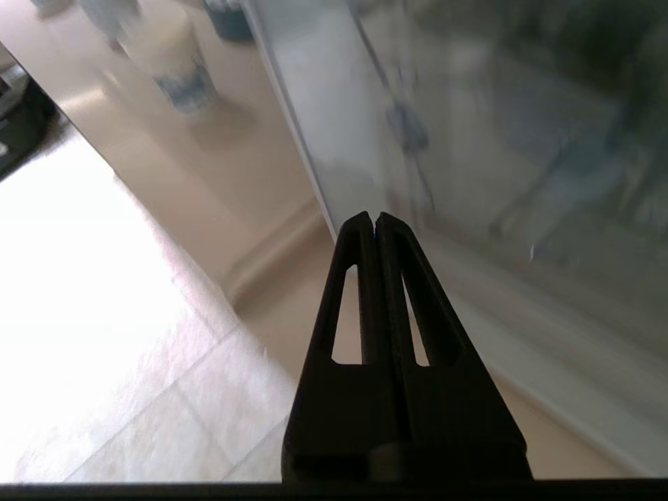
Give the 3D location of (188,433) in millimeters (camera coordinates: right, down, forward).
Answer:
(-406, 511, 1287)

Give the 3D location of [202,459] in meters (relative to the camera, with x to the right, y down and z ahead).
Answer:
(-0.353, 0.564, 1.237)

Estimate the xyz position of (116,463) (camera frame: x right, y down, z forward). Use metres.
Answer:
(-0.619, 0.606, 1.308)

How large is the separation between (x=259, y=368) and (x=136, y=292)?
0.587 m

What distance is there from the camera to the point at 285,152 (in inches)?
19.40

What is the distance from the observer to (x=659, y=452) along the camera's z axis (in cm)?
26.8

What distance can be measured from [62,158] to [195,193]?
2.058 m

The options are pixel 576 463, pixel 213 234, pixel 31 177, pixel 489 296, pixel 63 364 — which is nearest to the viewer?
pixel 576 463

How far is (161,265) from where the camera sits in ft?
5.408

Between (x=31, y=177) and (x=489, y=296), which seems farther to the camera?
(x=31, y=177)

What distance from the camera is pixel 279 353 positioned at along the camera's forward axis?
1.182ft

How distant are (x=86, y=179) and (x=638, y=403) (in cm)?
221.2

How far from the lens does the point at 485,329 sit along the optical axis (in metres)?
0.333

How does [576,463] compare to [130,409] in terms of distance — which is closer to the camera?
[576,463]

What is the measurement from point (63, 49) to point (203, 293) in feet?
2.907

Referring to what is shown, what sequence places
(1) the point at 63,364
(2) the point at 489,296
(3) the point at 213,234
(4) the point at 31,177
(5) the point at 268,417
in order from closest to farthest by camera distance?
(2) the point at 489,296 < (3) the point at 213,234 < (5) the point at 268,417 < (1) the point at 63,364 < (4) the point at 31,177

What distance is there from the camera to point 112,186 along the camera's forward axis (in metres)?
1.930

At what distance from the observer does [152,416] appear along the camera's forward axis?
1.350 metres

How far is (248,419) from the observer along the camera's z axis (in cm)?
126.1

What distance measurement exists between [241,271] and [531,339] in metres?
0.228

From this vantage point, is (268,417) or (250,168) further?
(268,417)

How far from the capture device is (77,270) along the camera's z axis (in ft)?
5.759

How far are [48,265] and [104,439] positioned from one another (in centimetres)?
81.2
